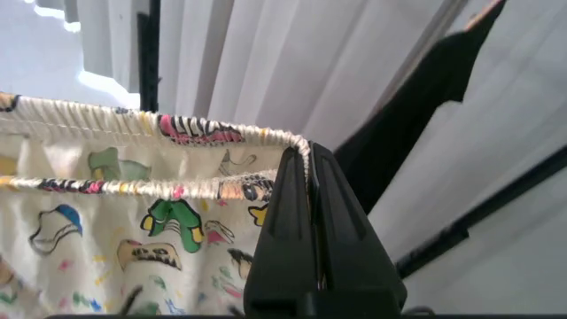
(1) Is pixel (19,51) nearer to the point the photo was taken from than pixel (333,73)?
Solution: Nope.
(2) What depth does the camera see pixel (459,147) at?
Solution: Roughly 67.3 centimeters.
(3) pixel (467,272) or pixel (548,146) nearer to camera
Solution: Pixel (548,146).
